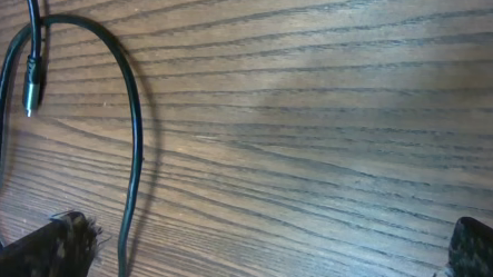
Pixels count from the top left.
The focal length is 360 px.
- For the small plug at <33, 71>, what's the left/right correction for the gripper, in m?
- It comes to 0.150 metres left.
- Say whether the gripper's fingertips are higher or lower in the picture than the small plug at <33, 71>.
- In the picture, the gripper's fingertips appear lower than the small plug at <33, 71>.
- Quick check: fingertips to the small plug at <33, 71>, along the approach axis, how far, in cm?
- The small plug at <33, 71> is 13.4 centimetres ahead.
